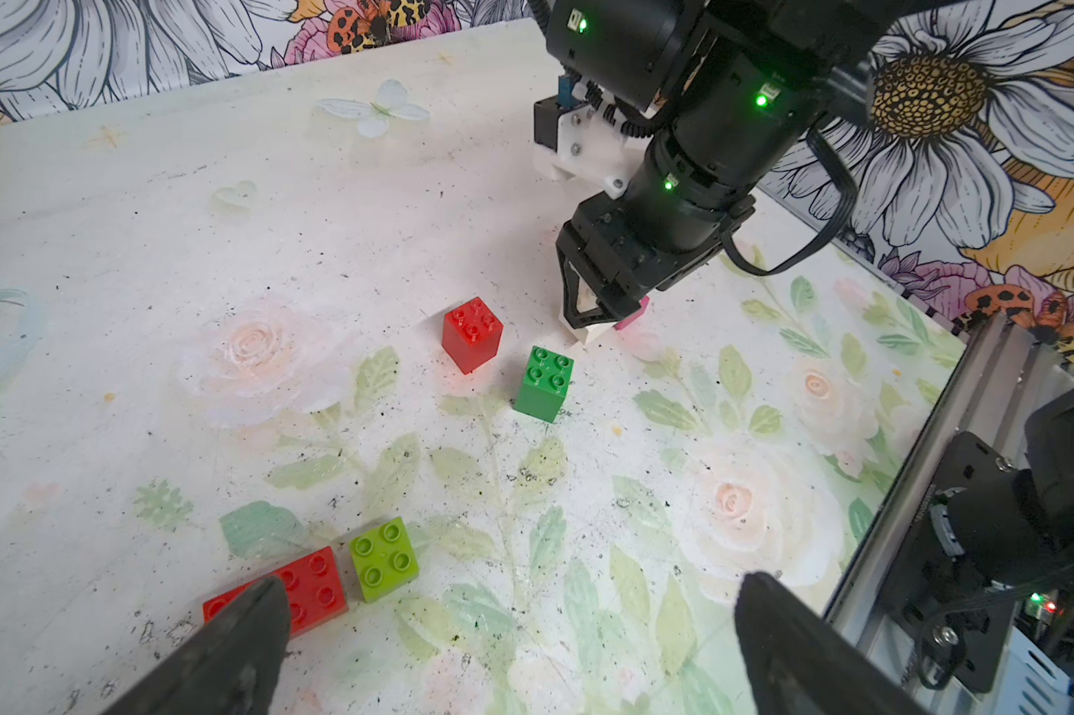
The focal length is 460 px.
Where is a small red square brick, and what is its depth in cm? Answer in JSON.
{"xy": [471, 333], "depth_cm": 32.4}
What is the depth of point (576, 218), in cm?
28.7
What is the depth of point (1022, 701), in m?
0.291
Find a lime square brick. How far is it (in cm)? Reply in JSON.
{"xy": [379, 551], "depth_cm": 25.7}
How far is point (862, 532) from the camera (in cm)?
33.8
